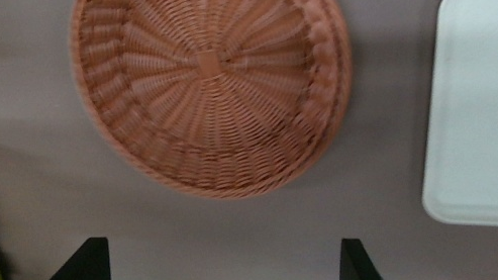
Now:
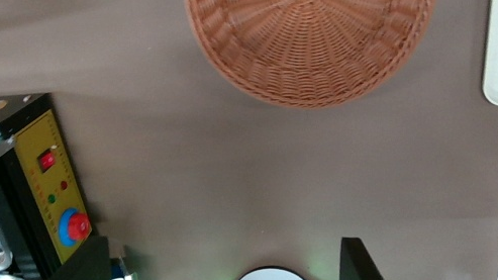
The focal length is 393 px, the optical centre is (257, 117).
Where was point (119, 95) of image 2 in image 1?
[29, 149]
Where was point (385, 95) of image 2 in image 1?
[308, 188]
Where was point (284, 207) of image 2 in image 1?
out of view
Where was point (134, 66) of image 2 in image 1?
[43, 121]
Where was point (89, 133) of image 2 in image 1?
[1, 183]
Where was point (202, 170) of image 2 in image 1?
[113, 238]
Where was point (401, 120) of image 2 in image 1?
[328, 219]
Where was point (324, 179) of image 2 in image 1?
[242, 269]
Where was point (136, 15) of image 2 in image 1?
[43, 70]
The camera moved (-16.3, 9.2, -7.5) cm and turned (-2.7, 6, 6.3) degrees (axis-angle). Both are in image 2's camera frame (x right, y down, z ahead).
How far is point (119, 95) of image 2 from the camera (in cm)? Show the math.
Same point in image 1: (29, 149)
Lens distortion: small
Corrected for the turn = (29, 149) rotated by (2.7, -6, -6.3) degrees = (-24, 161)
Parallax in x = -24 - 119 = -143 px
Pixels from centre = -24 - 257 = -281 px
Depth = (focal length * move right - pixels from centre * move ahead) / parallax = (393 * (-16.3) - (-281) * (-7.5)) / (-143) = (-6405.9 - 2107.5) / (-143) = -8513.4 / (-143) = 59.5 cm
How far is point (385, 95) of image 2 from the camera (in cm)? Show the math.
Same point in image 1: (308, 188)
Lens distortion: small
Corrected for the turn = (308, 188) rotated by (2.7, -6, -6.3) degrees = (273, 165)
Parallax in x = 273 - 385 = -112 px
Pixels from centre = 273 - 257 = 16 px
Depth = (focal length * move right - pixels from centre * move ahead) / parallax = (393 * (-16.3) - 16 * (-7.5)) / (-112) = (-6405.9 - (-120)) / (-112) = -6285.9 / (-112) = 56.1 cm
